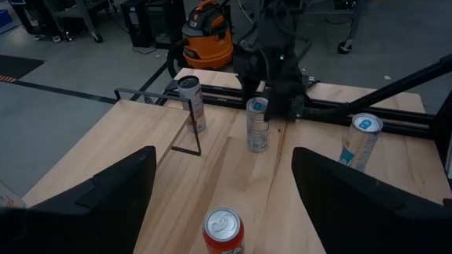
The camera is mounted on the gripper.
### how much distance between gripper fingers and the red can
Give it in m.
0.310 m

